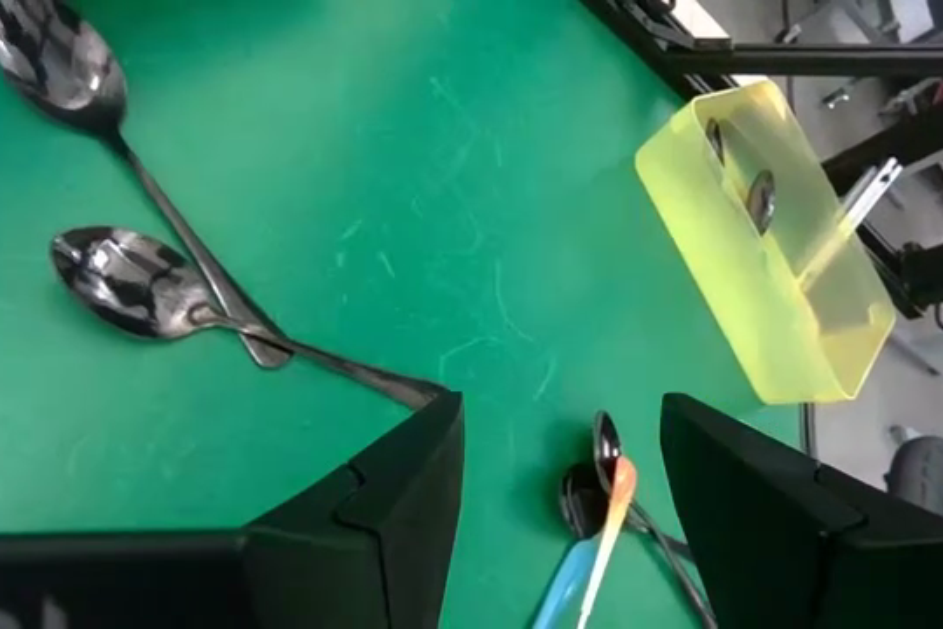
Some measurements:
The dark-handled spoon at column 605, row 435, left or right of the fingertips, and how much? Answer in metres. Maybe 0.042 metres to the right.
How far forward is the dark-handled spoon at column 605, row 435, measured from the fingertips along where the gripper points? Answer in metres. Approximately 0.183 metres.
In the robot's wrist image, does the tool tip move up or down to aim at the dark-handled spoon at column 605, row 435? Shift down, then it points at the dark-handled spoon at column 605, row 435.
